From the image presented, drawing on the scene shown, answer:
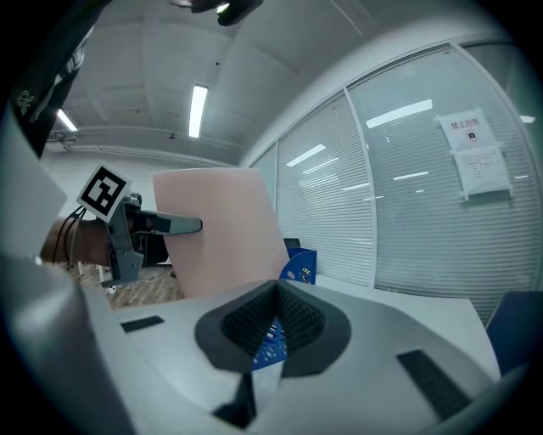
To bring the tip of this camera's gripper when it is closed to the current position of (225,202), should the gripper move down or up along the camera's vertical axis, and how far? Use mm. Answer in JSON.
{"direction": "up", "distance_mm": 79}

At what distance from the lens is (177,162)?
2.831 metres

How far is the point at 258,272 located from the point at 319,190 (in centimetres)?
97.5

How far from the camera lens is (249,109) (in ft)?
7.468

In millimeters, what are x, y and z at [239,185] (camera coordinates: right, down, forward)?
(-73, -63, 252)

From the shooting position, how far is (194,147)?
289.1cm

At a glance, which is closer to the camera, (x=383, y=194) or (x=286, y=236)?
(x=383, y=194)

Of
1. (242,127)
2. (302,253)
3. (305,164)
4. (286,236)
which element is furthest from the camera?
(242,127)

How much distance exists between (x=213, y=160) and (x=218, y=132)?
29.74 inches

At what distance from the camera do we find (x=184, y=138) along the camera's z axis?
2.674 meters

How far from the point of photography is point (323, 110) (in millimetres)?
1028

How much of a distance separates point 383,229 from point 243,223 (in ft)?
2.624

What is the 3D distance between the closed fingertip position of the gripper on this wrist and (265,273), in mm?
149

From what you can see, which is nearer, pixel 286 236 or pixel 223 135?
pixel 286 236

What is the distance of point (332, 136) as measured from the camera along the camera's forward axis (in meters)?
0.954

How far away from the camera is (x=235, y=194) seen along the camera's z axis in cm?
24.5

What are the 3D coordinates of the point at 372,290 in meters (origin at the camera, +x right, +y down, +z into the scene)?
(0.569, 0.434, 0.589)

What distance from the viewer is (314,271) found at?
0.982 feet

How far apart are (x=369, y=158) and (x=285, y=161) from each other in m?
0.990

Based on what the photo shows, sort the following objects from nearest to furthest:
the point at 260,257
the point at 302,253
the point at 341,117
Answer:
the point at 260,257 < the point at 302,253 < the point at 341,117

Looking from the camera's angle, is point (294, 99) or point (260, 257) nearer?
point (260, 257)

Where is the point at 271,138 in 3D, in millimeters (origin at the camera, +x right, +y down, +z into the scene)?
(-68, -1235, 1837)

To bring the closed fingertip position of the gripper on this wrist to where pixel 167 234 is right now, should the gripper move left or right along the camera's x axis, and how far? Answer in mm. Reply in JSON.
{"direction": "left", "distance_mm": 151}

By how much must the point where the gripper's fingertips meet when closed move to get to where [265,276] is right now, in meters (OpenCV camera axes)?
(-0.013, 0.066, 0.134)

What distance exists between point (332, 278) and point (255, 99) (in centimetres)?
316.2

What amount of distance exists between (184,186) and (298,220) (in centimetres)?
111.9
